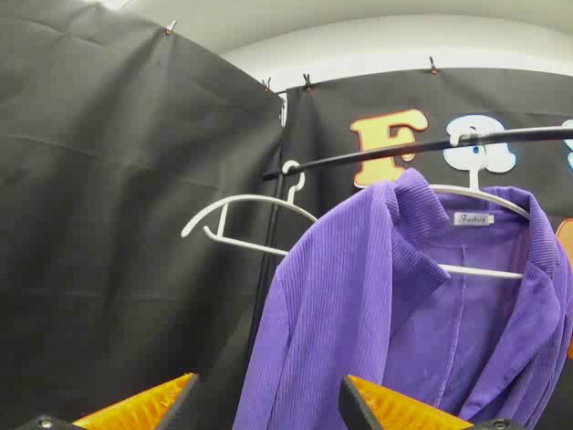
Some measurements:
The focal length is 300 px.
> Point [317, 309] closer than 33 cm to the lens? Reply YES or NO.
YES
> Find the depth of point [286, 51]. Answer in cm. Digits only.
213.8
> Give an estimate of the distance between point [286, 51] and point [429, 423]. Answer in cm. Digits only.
266.4
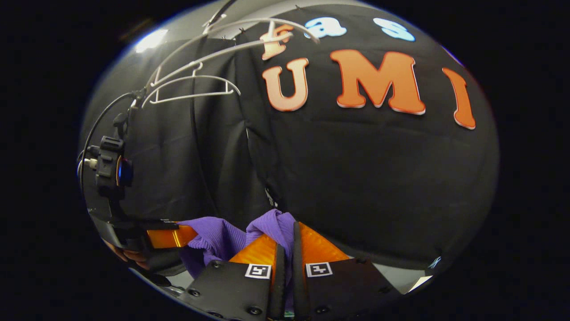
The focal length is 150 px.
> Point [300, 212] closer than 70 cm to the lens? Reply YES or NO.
NO
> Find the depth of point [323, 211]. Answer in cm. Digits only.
80.5
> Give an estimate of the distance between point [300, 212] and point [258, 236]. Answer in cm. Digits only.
89.7
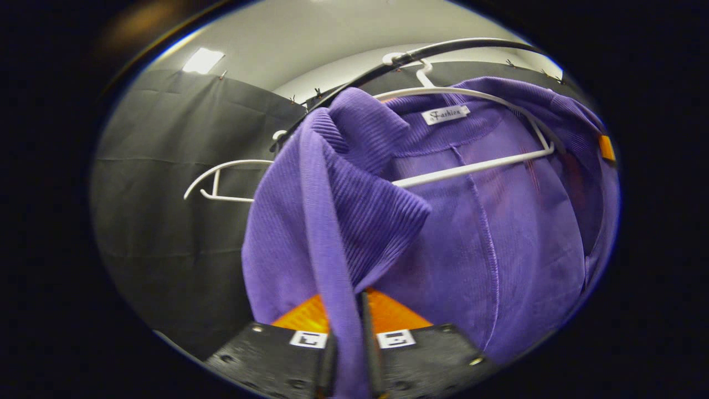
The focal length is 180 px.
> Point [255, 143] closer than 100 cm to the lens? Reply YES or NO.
YES
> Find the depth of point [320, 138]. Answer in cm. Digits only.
11.3
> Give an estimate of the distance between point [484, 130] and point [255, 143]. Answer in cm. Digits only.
85.2
